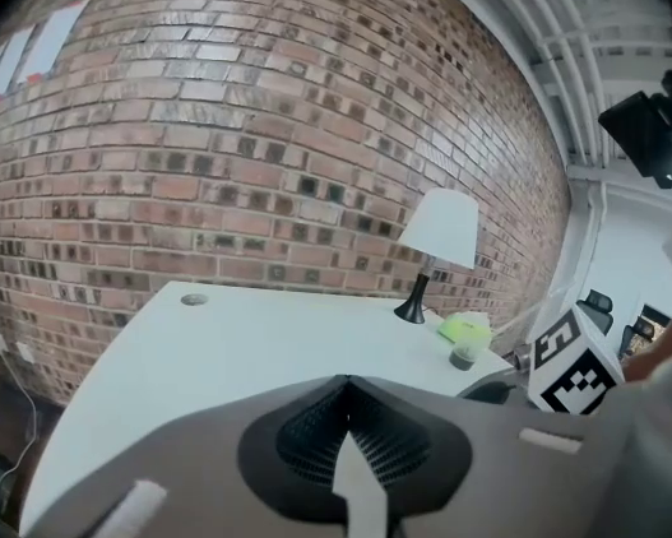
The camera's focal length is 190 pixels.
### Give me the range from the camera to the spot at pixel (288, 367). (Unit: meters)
0.25m

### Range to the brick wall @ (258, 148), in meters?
0.40m

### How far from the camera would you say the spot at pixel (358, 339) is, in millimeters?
366mm

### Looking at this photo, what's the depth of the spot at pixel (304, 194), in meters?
0.47m

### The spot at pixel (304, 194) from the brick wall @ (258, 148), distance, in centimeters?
16cm

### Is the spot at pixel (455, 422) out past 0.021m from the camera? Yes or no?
yes

